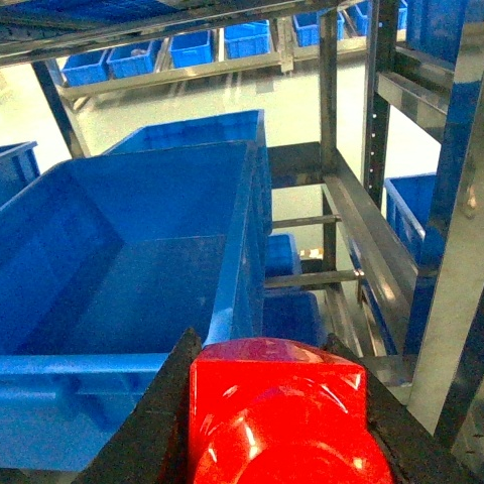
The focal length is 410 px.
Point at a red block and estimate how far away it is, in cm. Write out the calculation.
Location: (283, 412)
Opposite edges: (189, 410), (366, 410)
Span in the image = 366 − 189 = 177 px
True span ≈ 3.0 cm
Distance = focal length × true span / span in the image = 410 × 3.0 / 177 = 6.9 cm
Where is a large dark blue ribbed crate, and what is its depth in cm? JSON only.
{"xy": [86, 304], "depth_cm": 59.6}
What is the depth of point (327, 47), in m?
0.891
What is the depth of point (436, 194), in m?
0.294
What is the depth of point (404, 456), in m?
0.063
